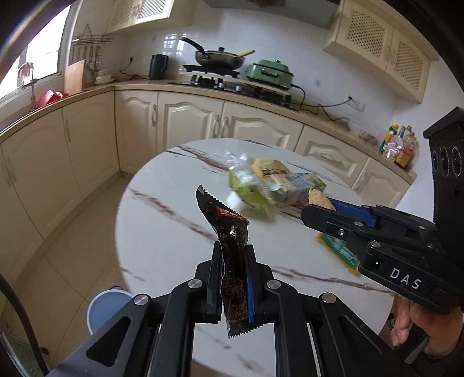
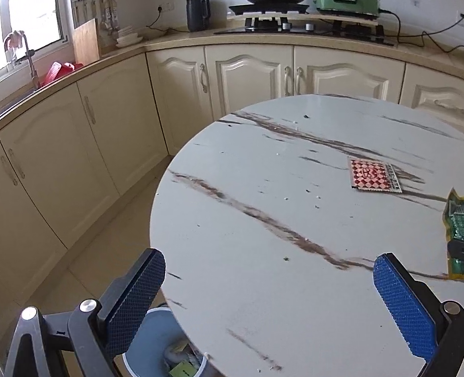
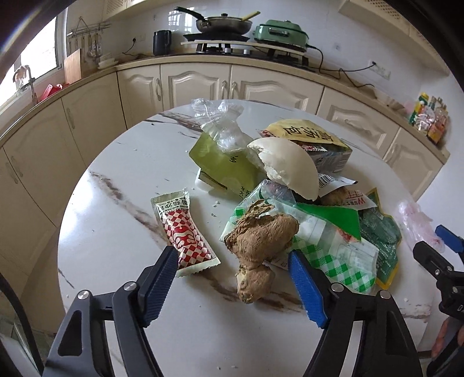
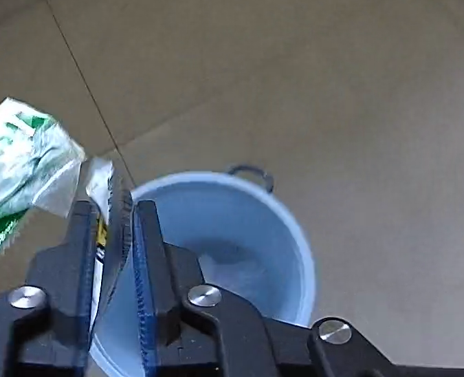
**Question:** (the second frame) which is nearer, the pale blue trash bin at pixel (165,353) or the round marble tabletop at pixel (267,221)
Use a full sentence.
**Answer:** In the comparison between the pale blue trash bin at pixel (165,353) and the round marble tabletop at pixel (267,221), the closer to the camera is the round marble tabletop.

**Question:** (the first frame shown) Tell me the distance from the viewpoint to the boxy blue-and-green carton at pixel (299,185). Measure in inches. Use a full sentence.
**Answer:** The camera is separated from the boxy blue-and-green carton at pixel (299,185) by 13.1 in.

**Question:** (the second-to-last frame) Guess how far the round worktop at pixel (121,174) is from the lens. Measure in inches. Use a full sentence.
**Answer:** The depth of the round worktop at pixel (121,174) is 7.5 in.

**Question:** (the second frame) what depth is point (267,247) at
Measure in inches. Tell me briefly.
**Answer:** The camera depth at point (267,247) is 8.6 in.

